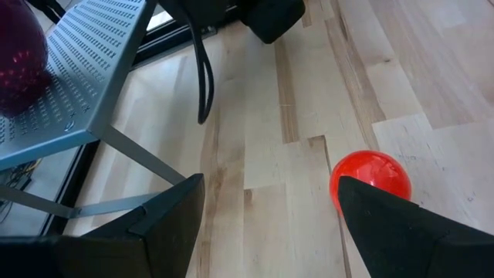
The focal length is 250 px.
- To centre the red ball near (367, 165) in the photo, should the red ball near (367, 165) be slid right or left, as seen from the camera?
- Left
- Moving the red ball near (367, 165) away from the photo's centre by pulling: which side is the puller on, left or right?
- Right
